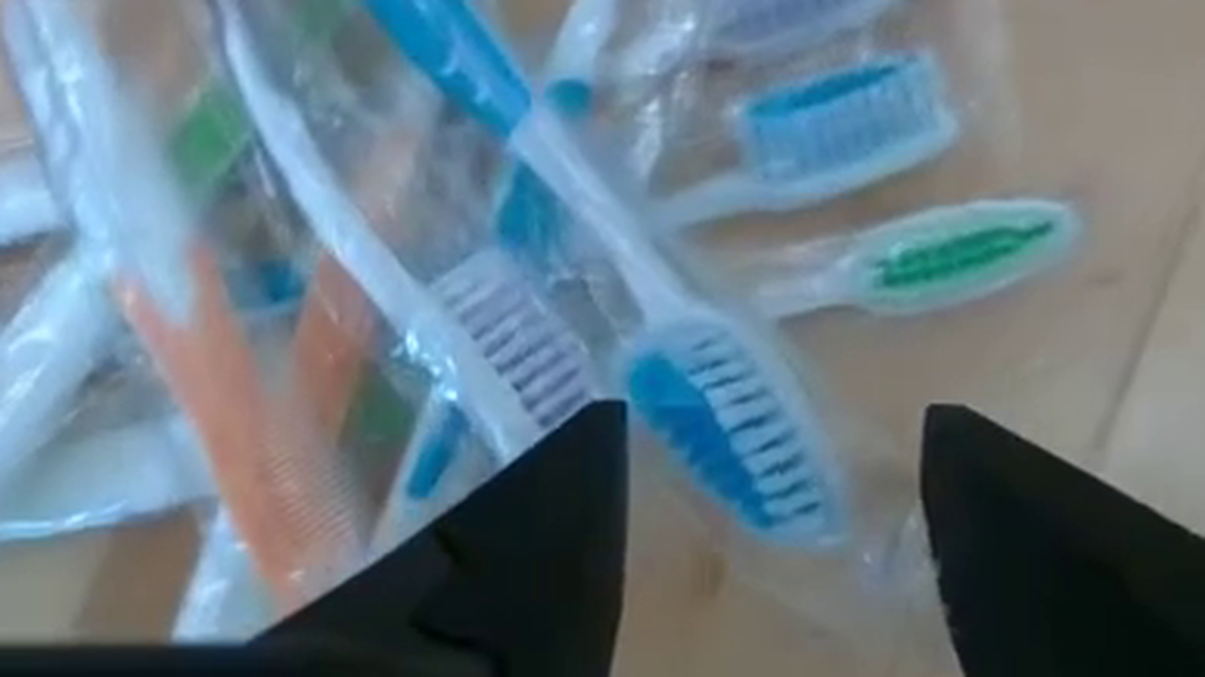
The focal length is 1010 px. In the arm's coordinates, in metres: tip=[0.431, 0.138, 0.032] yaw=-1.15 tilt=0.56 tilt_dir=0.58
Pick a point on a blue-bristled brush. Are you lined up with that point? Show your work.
Blue-bristled brush: at (712, 430)
Where the gripper would land: (780, 446)
Error right in the picture ≈ -0.009 m
Error up in the picture ≈ 0.003 m
Picture right, in the arm's axes = (cos(yaw), sin(yaw)) = (cos(-1.15), sin(-1.15)) = (0.408, -0.913)
Picture up, in the arm's axes = (-sin(yaw), cos(yaw)) = (0.913, 0.408)
Move = error right * picture right + error up * picture up = -0.009 * (0.408, -0.913) + 0.003 * (0.913, 0.408) = (-0.001, 0.009) m
Target = tip + move = (0.431, 0.138) + (-0.001, 0.009) = (0.430, 0.147) m
Distance to move = sqrt((-0.001)^2 + 0.009^2) = 0.009 m
Lined up (within 0.02 m)? 0.009 < 0.02, so yes
